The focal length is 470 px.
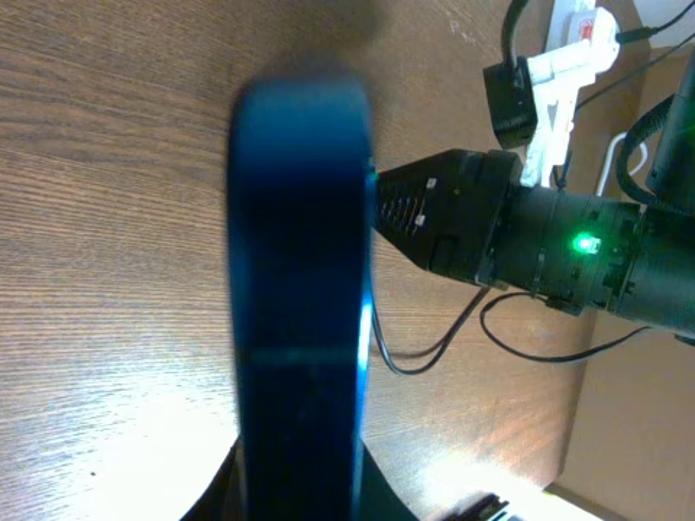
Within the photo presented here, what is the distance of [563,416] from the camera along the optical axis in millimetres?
850

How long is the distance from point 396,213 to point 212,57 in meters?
0.126

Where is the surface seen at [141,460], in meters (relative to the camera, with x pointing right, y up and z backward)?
(-0.105, -0.102, -0.229)

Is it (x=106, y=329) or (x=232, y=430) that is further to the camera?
(x=232, y=430)

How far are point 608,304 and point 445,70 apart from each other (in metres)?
0.236

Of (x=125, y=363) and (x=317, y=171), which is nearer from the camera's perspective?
(x=317, y=171)

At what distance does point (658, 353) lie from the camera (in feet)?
2.754

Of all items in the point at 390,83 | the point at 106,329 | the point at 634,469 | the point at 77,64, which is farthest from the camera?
the point at 634,469

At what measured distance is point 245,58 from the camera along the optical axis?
240mm

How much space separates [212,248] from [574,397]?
0.833m

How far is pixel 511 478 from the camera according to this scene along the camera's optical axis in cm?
69.5

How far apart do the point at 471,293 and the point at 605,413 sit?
1.857 feet

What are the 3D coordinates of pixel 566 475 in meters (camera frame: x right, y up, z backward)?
(0.403, -0.398, -0.904)

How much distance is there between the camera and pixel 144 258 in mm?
214

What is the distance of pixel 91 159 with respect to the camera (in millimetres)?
189

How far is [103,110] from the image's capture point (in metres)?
0.190

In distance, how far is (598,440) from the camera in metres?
0.879

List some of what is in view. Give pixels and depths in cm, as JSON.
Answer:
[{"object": "phone", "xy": [301, 290], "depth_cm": 4.7}]
